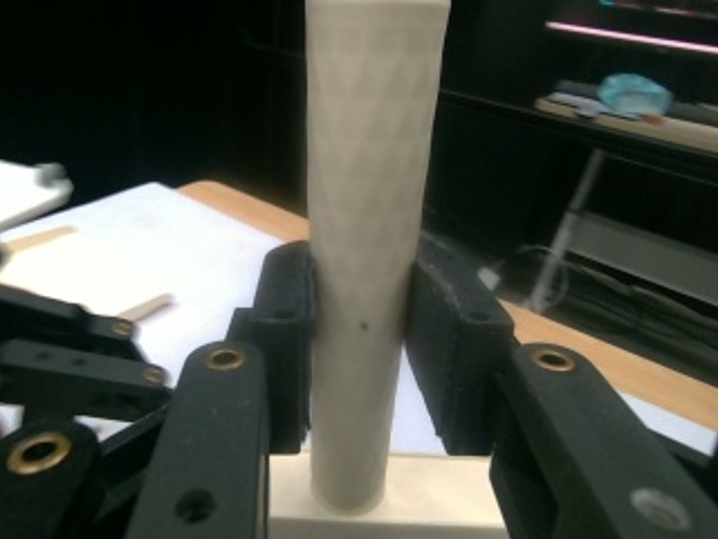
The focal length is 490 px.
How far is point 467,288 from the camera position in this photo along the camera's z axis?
0.084 m

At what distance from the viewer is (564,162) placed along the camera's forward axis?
5.313ft

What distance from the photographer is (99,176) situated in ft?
3.410

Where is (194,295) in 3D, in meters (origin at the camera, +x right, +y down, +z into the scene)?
(-0.156, 0.024, 0.450)

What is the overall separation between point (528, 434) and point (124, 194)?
0.634m

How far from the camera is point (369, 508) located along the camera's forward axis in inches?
5.20

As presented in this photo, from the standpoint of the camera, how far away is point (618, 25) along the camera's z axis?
1210 millimetres

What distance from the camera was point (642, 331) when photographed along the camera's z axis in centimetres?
185.1

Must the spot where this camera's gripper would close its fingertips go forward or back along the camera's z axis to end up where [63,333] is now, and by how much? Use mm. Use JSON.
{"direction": "forward", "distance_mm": 40}

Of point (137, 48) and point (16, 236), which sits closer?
point (16, 236)

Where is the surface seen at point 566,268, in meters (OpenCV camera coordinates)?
(0.707, -0.004, 1.730)

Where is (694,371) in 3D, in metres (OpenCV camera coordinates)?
(1.103, 0.337, 1.693)

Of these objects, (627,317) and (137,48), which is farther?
(627,317)

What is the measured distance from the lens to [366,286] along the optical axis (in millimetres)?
91

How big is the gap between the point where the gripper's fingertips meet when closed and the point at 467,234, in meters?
1.871

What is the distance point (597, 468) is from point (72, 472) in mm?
59

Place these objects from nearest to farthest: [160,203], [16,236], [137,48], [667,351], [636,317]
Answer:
[16,236]
[160,203]
[137,48]
[667,351]
[636,317]

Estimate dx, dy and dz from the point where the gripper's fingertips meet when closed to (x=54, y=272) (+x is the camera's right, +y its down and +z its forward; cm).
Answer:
(-29.0, -0.3, 33.0)

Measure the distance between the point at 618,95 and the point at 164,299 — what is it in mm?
1197

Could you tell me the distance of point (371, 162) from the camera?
8.1 cm

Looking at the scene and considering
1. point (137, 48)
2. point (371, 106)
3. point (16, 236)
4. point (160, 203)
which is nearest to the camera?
point (371, 106)

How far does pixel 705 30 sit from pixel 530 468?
1473mm

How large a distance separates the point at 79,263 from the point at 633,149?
1.034 m

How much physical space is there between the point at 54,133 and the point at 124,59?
8.57 inches

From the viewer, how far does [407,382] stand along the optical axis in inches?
15.68

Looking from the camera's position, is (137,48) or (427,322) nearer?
(427,322)

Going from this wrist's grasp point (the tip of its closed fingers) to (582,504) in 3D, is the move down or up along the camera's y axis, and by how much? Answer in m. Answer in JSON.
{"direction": "down", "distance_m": 0.019}
